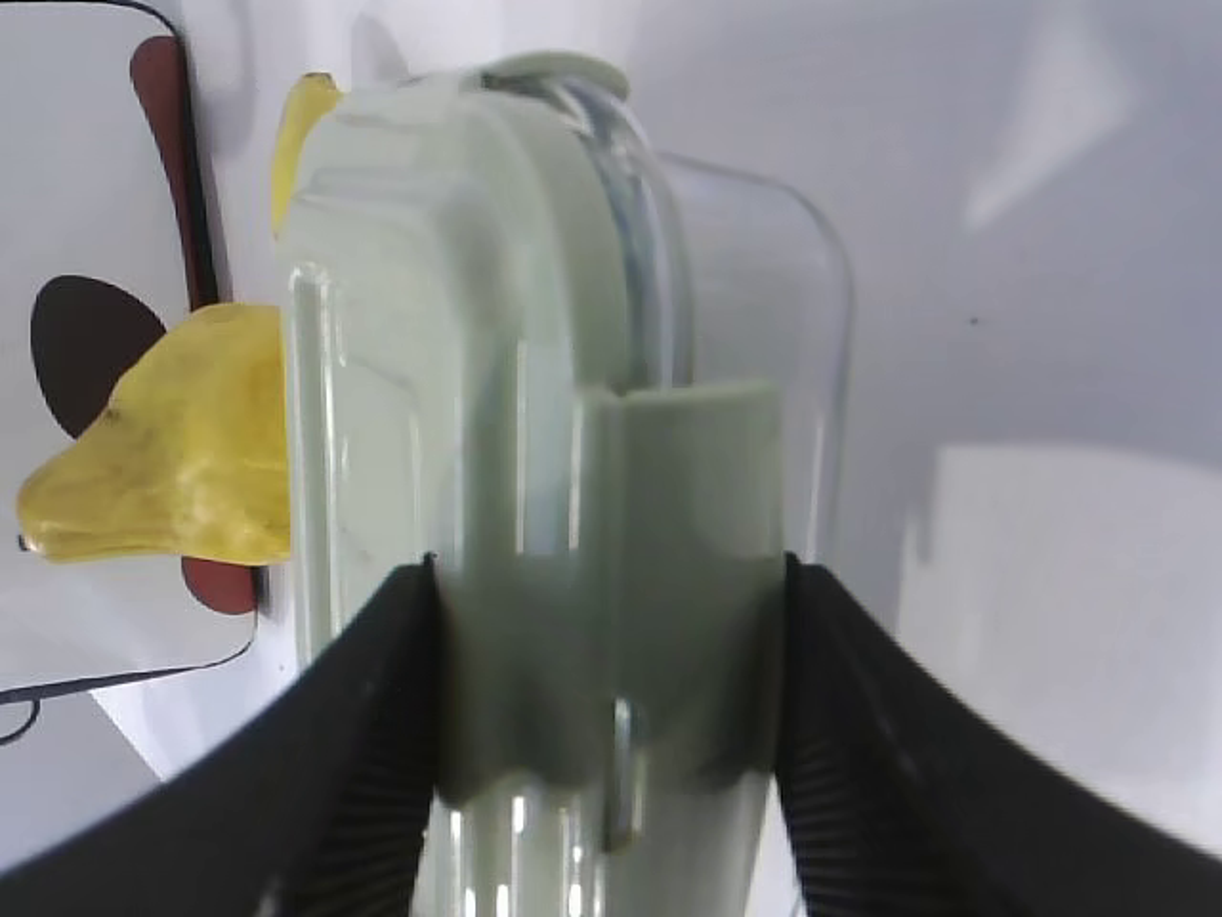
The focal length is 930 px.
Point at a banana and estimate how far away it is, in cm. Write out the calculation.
Position in the image: (180, 469)
Edge pixels: (153, 346), (153, 553)
Apparent span = 553 - 346 = 207 px
Physical span ≈ 5.5 cm
Distance = focal length · physical span / apparent span = 930 · 5.5 / 207 = 24.7 cm
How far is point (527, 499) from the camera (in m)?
0.095
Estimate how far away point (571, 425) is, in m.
0.090
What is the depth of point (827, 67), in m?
0.148
